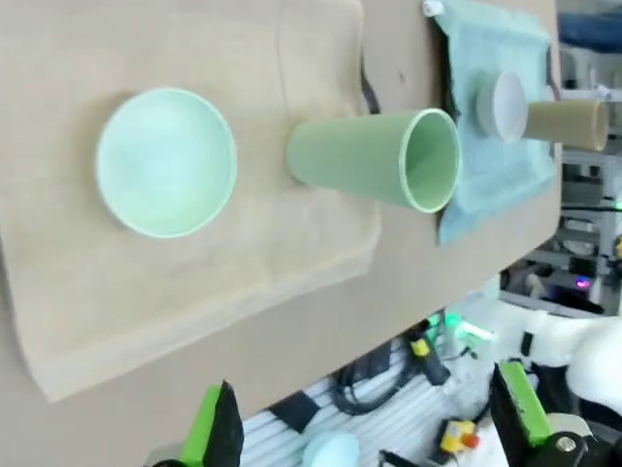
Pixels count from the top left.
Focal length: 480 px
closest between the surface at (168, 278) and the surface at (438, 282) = surface at (168, 278)
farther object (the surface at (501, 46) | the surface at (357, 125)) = surface at (501, 46)
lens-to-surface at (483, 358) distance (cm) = 101.5
